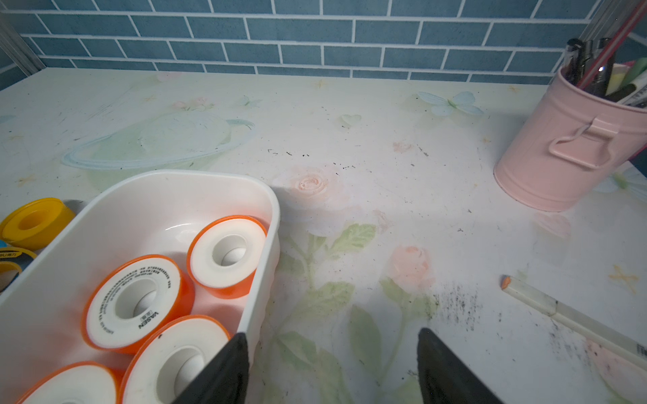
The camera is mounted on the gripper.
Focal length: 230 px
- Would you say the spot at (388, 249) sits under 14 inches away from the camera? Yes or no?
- yes
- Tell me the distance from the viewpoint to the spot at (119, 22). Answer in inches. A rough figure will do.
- 19 inches
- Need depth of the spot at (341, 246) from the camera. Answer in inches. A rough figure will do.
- 10 inches
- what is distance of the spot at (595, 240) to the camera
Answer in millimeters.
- 244 millimeters
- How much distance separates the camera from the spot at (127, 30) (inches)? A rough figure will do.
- 20 inches
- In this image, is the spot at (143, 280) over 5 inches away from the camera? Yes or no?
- yes
